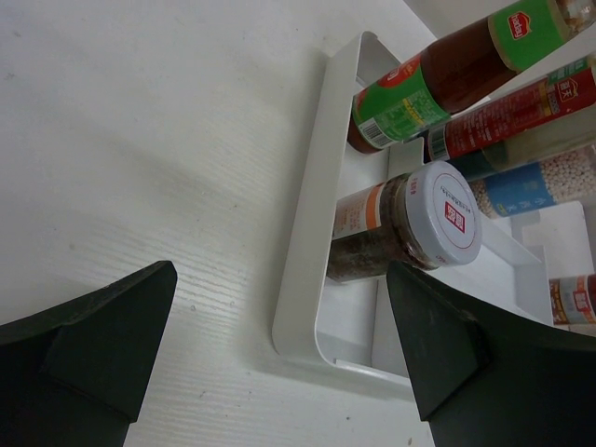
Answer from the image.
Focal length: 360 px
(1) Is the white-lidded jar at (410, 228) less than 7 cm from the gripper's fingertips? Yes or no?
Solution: No
